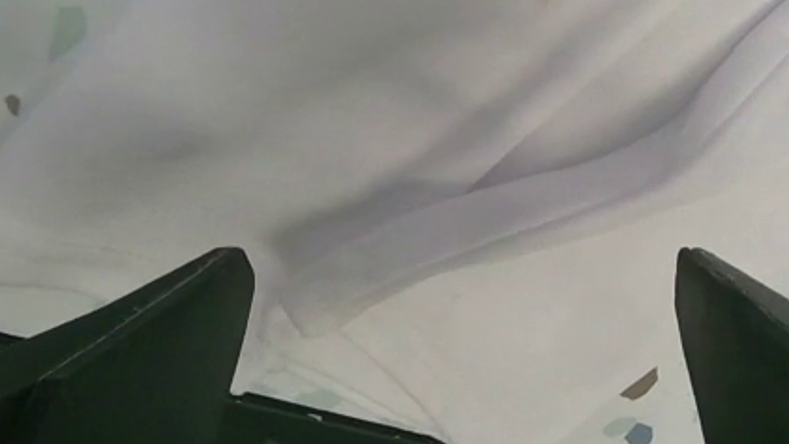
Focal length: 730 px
Input: Is the white cloth at [418, 66] sitting left or right of the fingertips? Tell me briefly.
Output: Left!
Input: Going 11 cm along the direction the fingers point: short of the white cloth at [418, 66] still? Reply YES or NO.
Output: NO
